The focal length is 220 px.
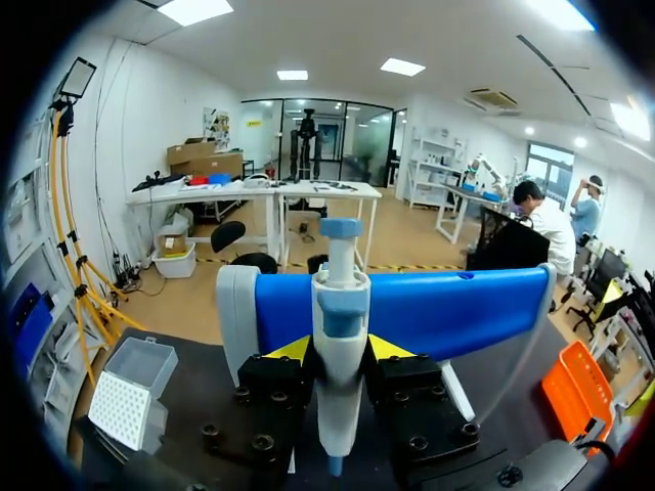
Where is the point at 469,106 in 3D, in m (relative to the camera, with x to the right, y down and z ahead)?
(2.916, -3.310, 3.308)

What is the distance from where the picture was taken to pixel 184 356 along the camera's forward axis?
0.290 metres

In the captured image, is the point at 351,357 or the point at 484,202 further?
the point at 484,202

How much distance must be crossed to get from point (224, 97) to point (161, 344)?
5025 millimetres

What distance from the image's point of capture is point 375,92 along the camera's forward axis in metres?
4.197

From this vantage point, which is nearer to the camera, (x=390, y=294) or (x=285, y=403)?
(x=285, y=403)

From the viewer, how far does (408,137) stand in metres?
3.960

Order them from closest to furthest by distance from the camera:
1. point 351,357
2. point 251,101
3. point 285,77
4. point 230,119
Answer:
point 351,357 → point 285,77 → point 230,119 → point 251,101

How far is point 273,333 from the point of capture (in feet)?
0.363

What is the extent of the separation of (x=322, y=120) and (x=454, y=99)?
325.2 cm

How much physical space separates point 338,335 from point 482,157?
9.014 feet

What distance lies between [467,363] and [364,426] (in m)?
0.243

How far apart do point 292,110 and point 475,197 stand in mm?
4693

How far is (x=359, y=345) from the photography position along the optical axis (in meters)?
0.089

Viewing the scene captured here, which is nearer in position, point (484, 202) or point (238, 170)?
point (484, 202)

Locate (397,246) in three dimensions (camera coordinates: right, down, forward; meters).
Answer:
(0.723, -0.117, 2.564)

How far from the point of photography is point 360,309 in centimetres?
8.4

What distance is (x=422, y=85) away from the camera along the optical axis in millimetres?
3006

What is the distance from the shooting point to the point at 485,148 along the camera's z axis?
3.795 meters

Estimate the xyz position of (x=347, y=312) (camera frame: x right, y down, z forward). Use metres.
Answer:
(0.004, 0.022, 0.082)

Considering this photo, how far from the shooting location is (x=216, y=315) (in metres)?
1.345

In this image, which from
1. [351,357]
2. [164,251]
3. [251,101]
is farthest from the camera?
[251,101]

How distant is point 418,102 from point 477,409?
15.854ft
